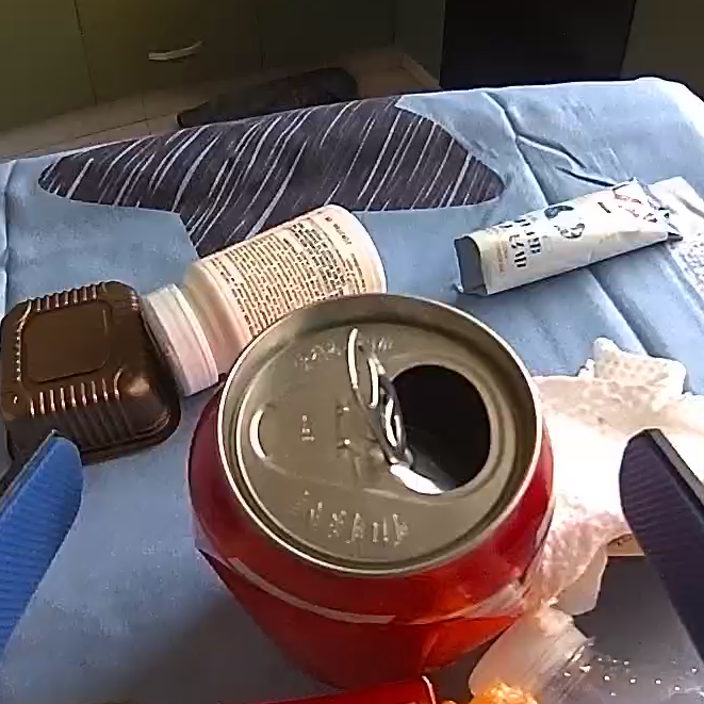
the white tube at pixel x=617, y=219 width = 2.9 centimetres
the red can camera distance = 10.1 centimetres
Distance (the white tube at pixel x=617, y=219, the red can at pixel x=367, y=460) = 22.1 centimetres
